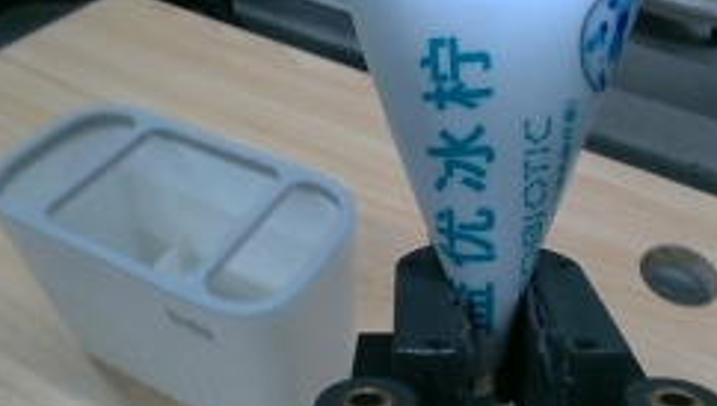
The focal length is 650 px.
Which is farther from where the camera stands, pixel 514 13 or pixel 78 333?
pixel 78 333

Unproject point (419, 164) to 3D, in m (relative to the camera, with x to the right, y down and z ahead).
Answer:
(0.007, -0.004, 0.077)

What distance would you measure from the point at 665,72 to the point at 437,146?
67.94 inches

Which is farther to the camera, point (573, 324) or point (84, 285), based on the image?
point (84, 285)

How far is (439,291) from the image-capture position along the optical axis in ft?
0.288

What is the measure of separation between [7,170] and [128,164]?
0.155 feet

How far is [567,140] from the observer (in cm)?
7.3

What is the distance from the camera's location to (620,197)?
0.424 metres

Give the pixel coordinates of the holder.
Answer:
(167, 271)

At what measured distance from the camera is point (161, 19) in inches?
23.74

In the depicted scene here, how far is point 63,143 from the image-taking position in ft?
1.015

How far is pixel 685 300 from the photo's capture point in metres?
0.360

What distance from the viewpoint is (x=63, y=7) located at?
1713 millimetres

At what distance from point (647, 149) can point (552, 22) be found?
1.447 meters

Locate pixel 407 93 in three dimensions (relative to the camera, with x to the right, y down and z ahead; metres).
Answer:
(0.006, -0.012, 0.072)

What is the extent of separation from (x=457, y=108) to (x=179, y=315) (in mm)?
195

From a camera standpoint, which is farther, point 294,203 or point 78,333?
point 78,333

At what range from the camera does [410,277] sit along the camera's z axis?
9.2 centimetres

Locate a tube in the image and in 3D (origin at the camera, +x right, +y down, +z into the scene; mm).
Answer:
[496,96], at (15, -11, 68)
